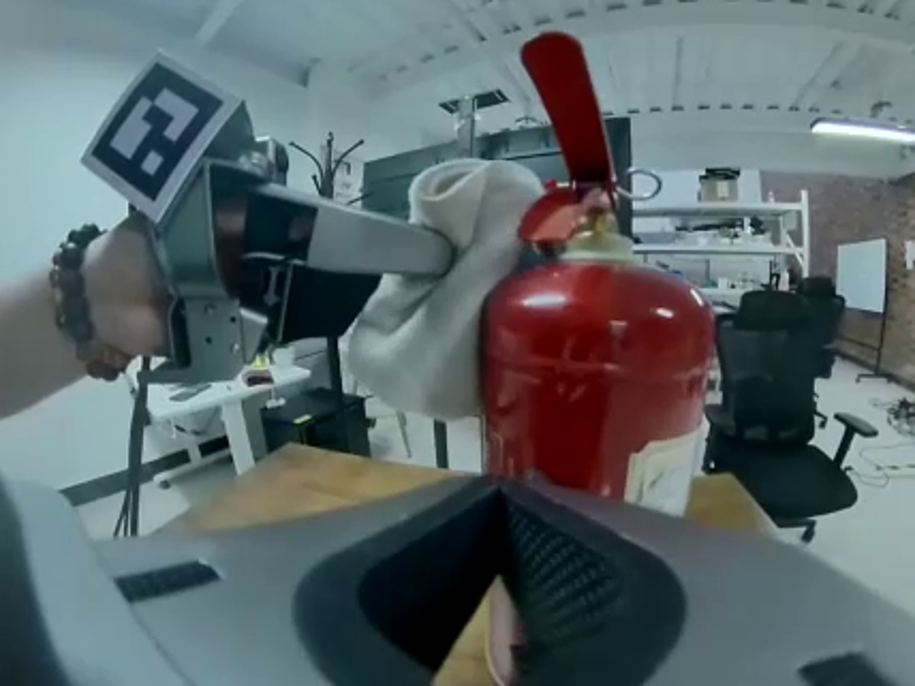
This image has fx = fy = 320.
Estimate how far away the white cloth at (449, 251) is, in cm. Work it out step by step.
Real size ≈ 14.3 cm
Opposite edges: (405, 408), (475, 162)
Apparent size = √((475 − 405)² + (408 − 162)²) = 256 px
Distance from the camera = focal length × real size ÷ apparent size = 320 × 14.3 ÷ 256 = 17.9 cm
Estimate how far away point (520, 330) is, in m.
0.14
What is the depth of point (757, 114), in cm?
254.2
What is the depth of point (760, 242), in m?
2.68
